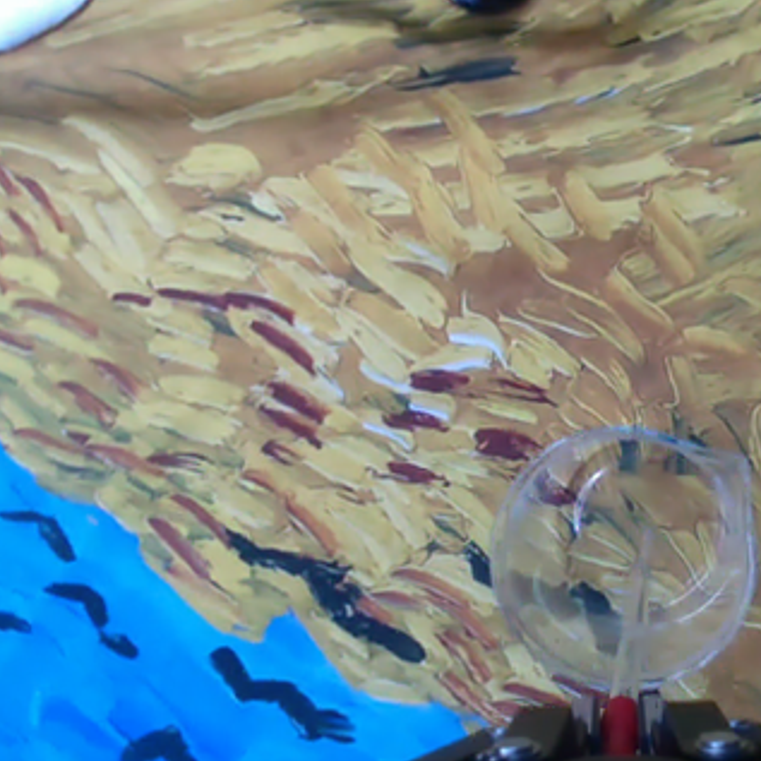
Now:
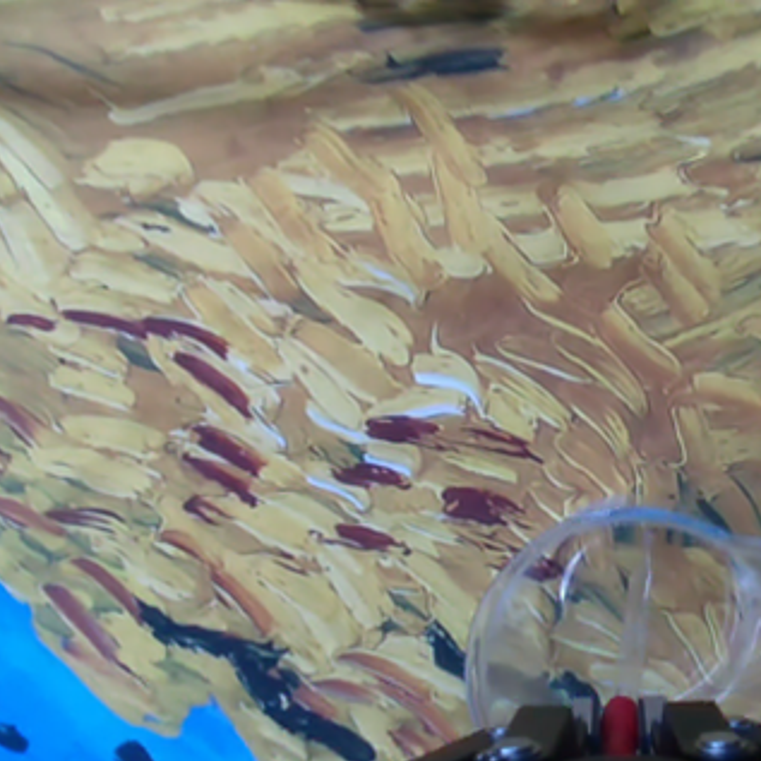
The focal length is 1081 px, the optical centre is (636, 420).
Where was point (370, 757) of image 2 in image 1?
[421, 655]
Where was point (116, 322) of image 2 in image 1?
[202, 297]
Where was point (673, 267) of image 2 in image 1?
[663, 237]
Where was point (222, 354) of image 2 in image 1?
[289, 321]
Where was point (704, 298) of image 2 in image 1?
[690, 263]
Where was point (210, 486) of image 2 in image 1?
[282, 432]
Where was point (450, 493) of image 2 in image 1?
[481, 434]
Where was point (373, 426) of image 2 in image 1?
[415, 379]
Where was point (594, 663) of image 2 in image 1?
[605, 574]
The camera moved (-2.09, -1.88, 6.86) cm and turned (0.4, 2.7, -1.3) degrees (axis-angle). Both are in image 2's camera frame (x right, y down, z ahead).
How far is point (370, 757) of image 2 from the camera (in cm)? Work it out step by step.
Match in image 1: (421, 655)
Lens distortion: small
With the camera's turn undone = (421, 655) rotated by (-0.4, -2.7, 1.3) degrees = (362, 660)
Shift in y = 660 - 757 = -97 px
Pixels from centre = 660 - 420 = 240 px
Depth = (focal length · move down - pixels from centre · move ahead) / shift = (1081 · (-1.88) - 240 · 6.86) / (-97) = (-2032.28 - 1646.4) / (-97) = -3678.68 / (-97) = 37.9 cm
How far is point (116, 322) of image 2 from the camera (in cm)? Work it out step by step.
Match in image 1: (202, 297)
Lens distortion: small
With the camera's turn undone = (202, 297) rotated by (-0.4, -2.7, 1.3) degrees = (145, 292)
Shift in y = 292 - 322 = -30 px
Pixels from centre = 292 - 420 = -128 px
Depth = (focal length · move down - pixels from centre · move ahead) / shift = (1081 · (-1.88) - (-128) · 6.86) / (-30) = (-2032.28 - (-878.08)) / (-30) = -1154.2 / (-30) = 38.5 cm
